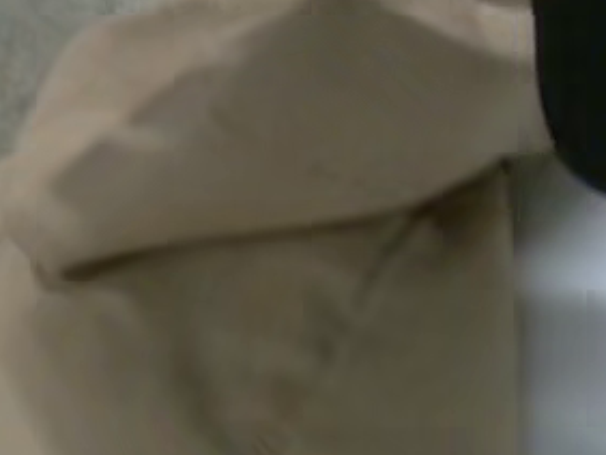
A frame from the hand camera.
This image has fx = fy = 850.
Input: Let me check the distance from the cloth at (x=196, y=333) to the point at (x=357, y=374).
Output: 3.5 cm
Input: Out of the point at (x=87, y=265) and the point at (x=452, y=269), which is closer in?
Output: the point at (x=452, y=269)
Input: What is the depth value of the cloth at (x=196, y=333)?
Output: 16.5 cm
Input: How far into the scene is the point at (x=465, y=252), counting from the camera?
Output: 15.5 cm
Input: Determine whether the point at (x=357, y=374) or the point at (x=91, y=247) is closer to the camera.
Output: the point at (x=357, y=374)
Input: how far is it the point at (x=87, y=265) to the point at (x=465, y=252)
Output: 8.4 cm
